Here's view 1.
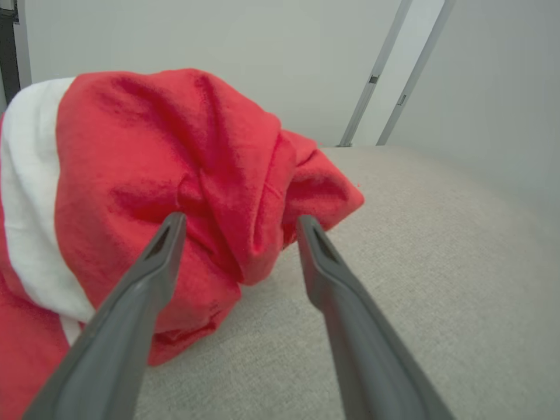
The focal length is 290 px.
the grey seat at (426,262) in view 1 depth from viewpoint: 0.323 m
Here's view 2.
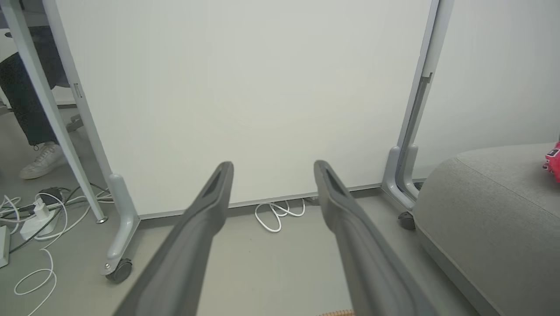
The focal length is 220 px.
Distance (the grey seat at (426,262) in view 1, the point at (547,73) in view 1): 0.716 m
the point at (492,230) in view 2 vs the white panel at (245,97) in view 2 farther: The white panel at (245,97) in view 2
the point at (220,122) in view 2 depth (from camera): 0.626 m
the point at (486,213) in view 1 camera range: 0.500 m
